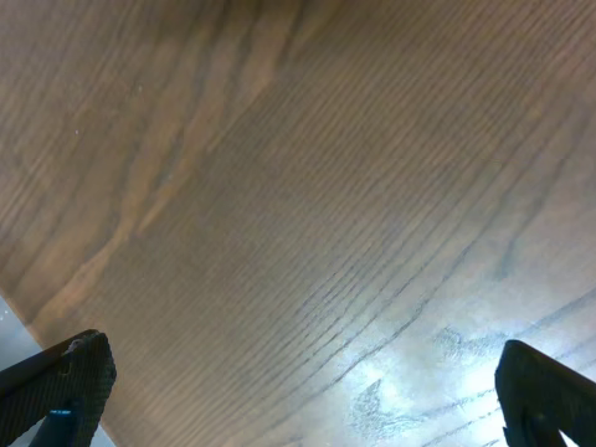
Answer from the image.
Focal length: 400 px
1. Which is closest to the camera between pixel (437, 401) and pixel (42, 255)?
Pixel (437, 401)
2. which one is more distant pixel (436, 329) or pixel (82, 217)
Pixel (82, 217)
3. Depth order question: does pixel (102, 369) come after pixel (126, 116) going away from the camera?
No
